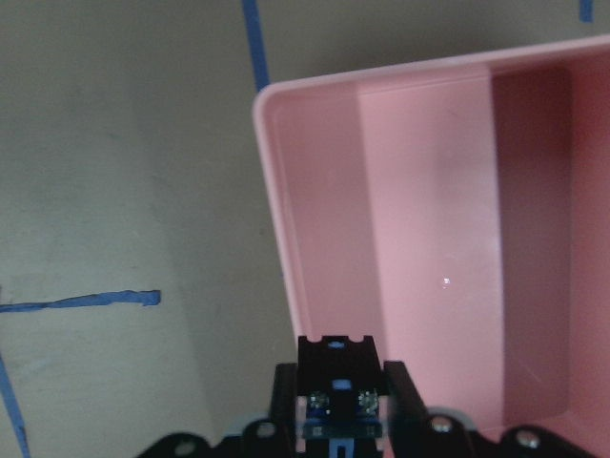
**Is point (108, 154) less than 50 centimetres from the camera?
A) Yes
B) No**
A) Yes

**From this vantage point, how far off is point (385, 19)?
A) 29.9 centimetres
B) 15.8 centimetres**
A) 29.9 centimetres

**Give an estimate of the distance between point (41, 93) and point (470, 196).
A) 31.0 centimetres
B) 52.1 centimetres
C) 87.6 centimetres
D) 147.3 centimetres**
A) 31.0 centimetres

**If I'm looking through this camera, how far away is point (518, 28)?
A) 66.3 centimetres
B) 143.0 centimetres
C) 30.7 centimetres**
C) 30.7 centimetres

